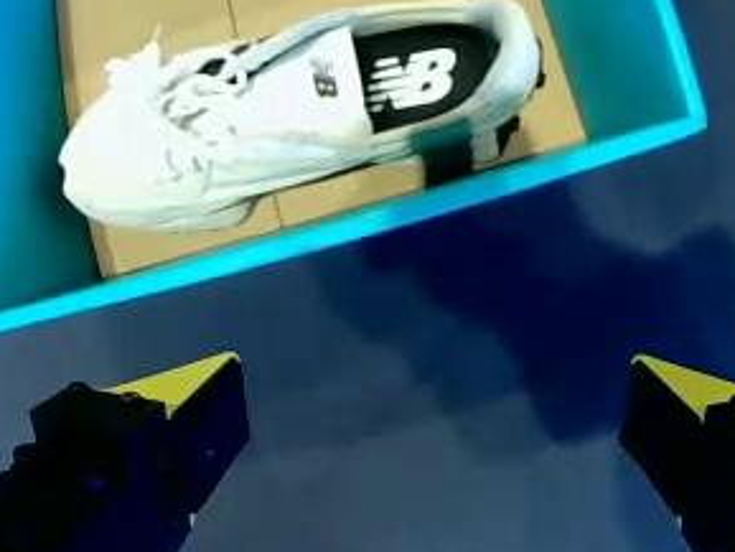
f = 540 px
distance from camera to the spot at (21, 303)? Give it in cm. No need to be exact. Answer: Approximately 27 cm.
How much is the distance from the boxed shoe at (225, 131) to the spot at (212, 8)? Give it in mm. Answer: Approximately 141 mm.
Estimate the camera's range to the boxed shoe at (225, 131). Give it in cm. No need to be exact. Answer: Approximately 25 cm.
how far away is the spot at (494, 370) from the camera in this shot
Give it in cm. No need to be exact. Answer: Approximately 36 cm.
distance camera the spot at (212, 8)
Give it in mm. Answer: Approximately 326 mm.
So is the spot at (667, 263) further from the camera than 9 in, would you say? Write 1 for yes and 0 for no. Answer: 1
